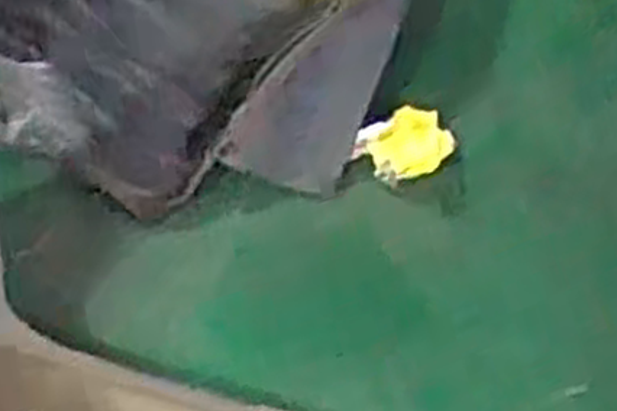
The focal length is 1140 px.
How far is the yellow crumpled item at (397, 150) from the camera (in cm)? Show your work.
Edge pixels: (351, 160), (438, 111)
True size: about 7.9 cm
Size in the image = sqrt((438 - 351)^2 + (160 - 111)^2) = 100 px
Distance = focal length * true size / size in the image = 1140 * 7.9 / 100 = 90.1 cm
